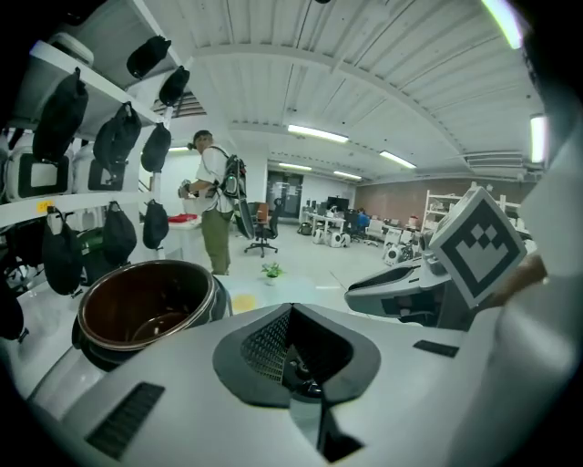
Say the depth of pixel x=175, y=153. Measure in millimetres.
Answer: 3104 millimetres.
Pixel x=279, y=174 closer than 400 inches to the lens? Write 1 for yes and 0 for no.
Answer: 1
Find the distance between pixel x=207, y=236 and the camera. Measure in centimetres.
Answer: 119.9 centimetres or so.
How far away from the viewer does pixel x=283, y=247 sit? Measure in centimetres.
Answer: About 318.7 centimetres from the camera.
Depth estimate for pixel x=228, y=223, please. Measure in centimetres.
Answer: Approximately 129.0 centimetres.
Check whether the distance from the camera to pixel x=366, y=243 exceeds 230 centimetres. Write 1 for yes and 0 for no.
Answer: 1
